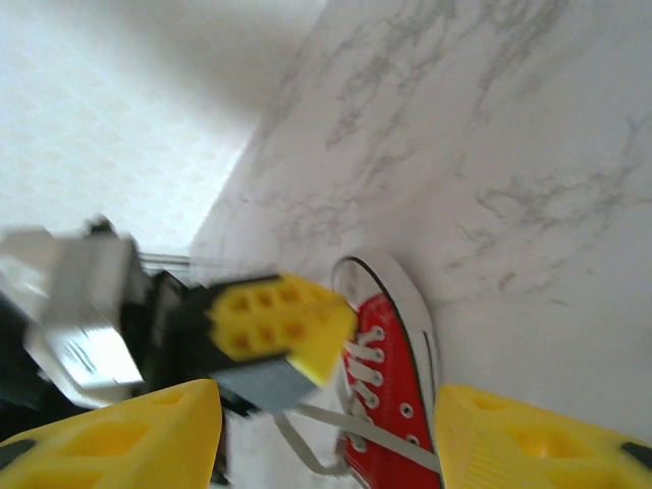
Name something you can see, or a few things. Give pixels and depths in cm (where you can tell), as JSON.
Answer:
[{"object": "taut lace", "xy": [377, 433]}, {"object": "sneaker", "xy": [396, 391], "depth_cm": 26.7}]

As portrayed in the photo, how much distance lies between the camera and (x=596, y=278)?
0.207 metres

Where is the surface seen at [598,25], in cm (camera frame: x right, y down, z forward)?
(14.9, -12.1, 21.7)

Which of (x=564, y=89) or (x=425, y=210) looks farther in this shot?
(x=425, y=210)

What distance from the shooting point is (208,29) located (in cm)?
47.0

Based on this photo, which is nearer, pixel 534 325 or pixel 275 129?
pixel 534 325

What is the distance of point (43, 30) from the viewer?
1.414 feet

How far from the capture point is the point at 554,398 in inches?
8.64

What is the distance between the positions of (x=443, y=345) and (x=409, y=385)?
0.042m

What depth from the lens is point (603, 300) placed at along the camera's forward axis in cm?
20.4

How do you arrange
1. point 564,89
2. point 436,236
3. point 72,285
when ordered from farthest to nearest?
point 436,236
point 564,89
point 72,285

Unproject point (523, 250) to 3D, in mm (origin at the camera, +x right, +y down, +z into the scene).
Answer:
(120, 1, 243)

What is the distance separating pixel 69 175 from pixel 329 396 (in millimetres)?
542

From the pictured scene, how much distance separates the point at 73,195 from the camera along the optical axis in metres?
0.675

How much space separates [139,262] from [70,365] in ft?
0.153

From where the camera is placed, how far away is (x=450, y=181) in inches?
11.58

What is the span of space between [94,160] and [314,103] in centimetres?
37.2

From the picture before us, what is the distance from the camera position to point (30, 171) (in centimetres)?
60.6
